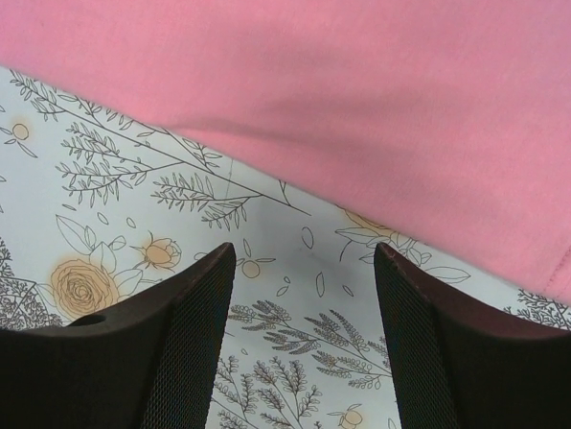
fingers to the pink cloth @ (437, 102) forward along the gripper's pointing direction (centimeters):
4.8
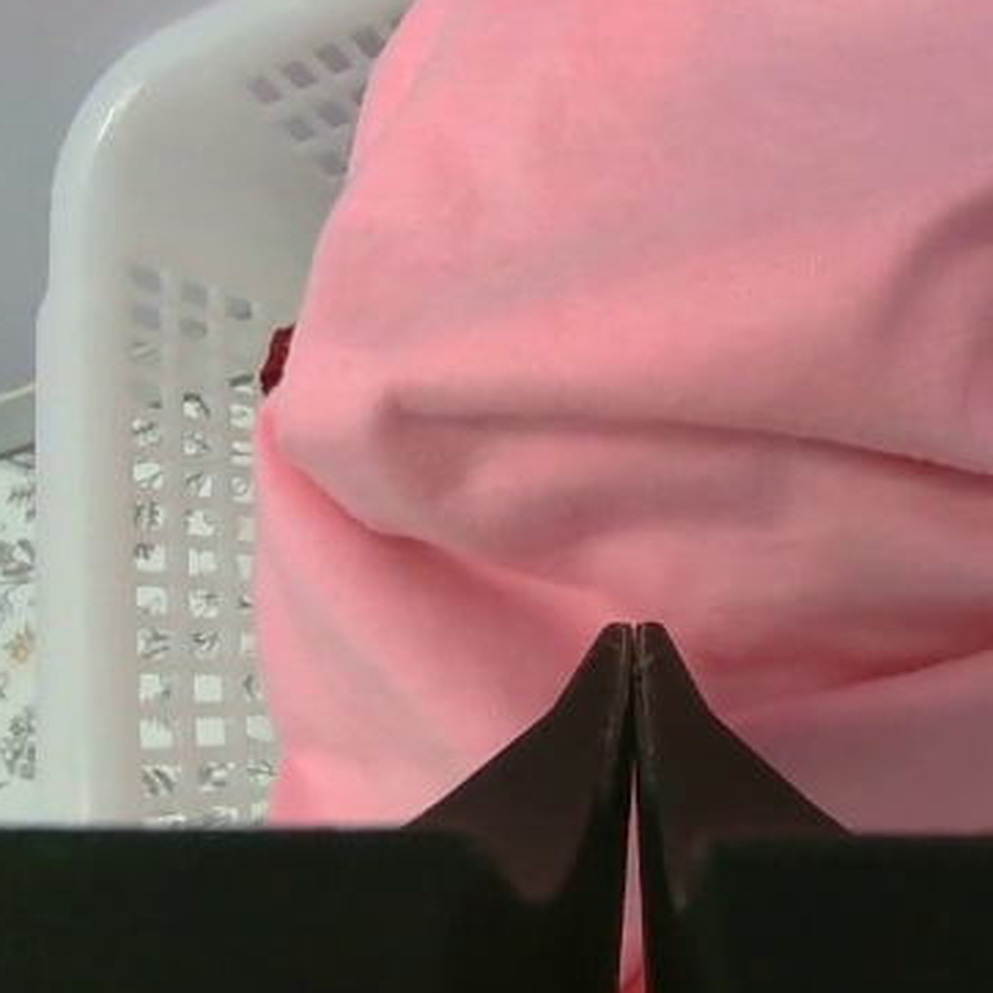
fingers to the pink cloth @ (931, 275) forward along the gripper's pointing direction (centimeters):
2.1
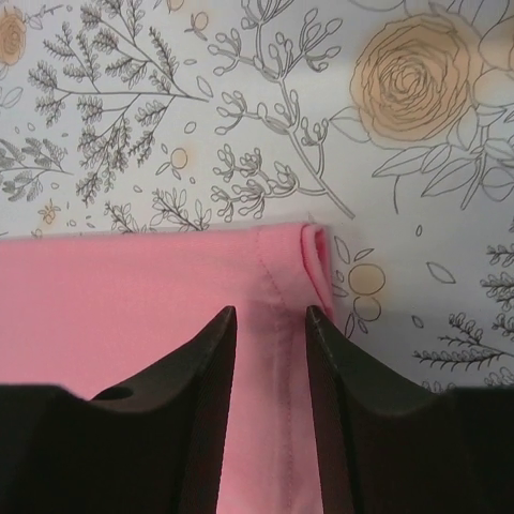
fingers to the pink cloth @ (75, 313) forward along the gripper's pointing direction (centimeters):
3.8
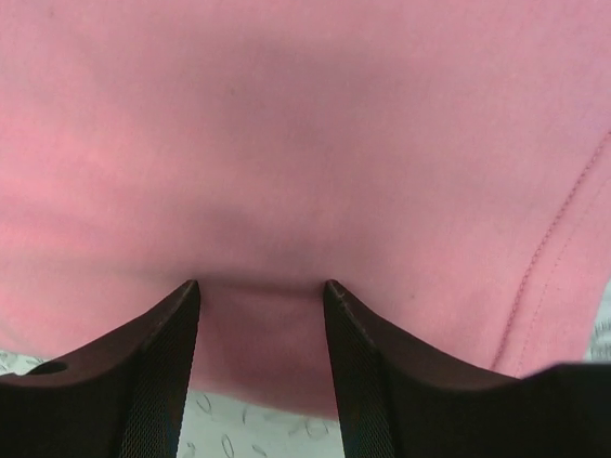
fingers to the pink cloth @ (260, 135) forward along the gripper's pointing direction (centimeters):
3.4
